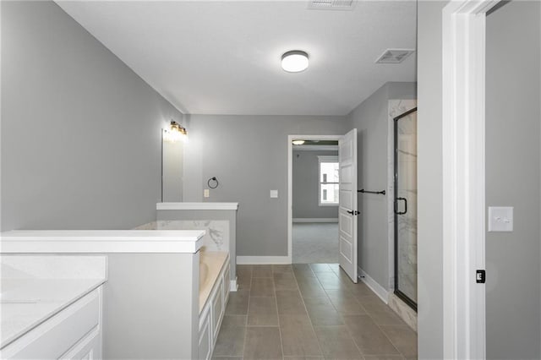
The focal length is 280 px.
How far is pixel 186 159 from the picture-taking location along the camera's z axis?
453 cm

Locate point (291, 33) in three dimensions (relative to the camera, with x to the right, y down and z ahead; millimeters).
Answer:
(152, -1079, 2072)

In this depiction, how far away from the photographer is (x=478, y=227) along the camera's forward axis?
1144 mm

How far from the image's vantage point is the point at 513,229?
128 centimetres

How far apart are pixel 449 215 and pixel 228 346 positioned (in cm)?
190

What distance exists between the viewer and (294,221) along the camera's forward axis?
9180 mm

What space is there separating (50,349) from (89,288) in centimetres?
25

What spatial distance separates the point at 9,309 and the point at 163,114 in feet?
9.59

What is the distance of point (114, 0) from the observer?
1.72 m

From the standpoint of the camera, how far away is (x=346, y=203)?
4.06 meters

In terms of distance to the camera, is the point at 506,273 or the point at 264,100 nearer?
the point at 506,273

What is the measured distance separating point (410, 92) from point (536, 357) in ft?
8.39

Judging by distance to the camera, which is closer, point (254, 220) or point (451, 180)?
point (451, 180)

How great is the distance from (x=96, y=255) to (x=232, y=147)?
335cm

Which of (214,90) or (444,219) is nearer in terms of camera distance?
(444,219)

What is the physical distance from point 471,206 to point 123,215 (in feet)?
8.65

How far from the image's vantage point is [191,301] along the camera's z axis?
4.42ft

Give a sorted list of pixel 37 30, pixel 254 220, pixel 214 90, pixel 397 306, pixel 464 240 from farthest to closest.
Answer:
pixel 254 220
pixel 214 90
pixel 397 306
pixel 37 30
pixel 464 240

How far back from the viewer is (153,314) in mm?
1348

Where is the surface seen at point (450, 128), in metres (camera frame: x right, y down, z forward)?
(0.75, -0.22, 1.18)

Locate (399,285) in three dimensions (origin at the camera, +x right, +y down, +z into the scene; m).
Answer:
(1.38, 1.13, 3.02)

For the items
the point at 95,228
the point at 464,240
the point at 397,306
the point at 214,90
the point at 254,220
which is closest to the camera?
the point at 464,240

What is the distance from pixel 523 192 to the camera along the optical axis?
129 cm
